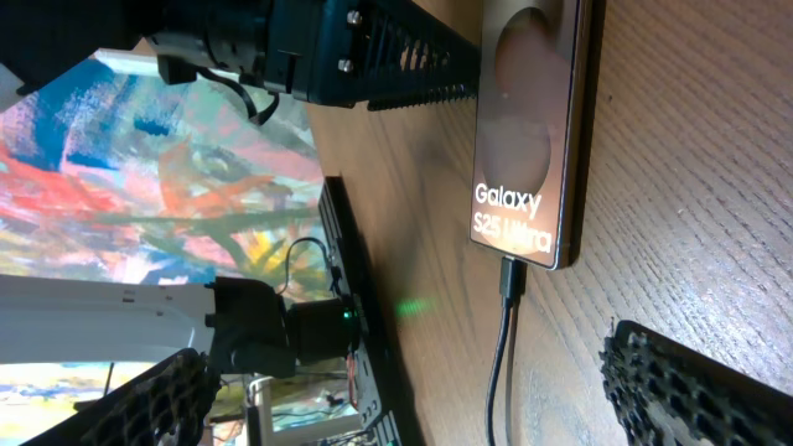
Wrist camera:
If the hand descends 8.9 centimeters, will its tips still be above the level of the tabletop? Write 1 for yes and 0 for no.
1
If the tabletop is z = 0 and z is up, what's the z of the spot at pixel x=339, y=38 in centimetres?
10.4
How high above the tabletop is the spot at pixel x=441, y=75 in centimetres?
5.0
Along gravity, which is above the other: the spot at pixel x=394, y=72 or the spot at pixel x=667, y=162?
spot at pixel x=394, y=72
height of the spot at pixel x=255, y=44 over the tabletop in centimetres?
13.6
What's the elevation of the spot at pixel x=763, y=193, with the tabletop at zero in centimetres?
0.0
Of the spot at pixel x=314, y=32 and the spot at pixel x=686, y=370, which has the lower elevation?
spot at pixel x=686, y=370
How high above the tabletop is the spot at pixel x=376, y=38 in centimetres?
8.4
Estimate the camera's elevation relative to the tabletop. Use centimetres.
16.1
